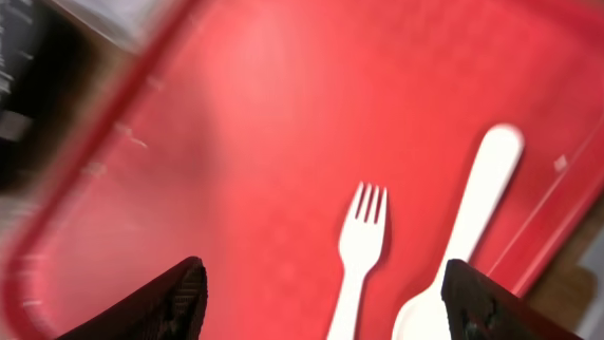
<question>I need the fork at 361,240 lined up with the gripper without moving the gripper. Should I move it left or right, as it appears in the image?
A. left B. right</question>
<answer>A.</answer>
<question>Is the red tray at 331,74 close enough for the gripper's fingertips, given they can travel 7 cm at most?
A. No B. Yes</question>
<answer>A.</answer>
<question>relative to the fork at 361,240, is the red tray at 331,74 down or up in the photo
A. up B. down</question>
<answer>A.</answer>
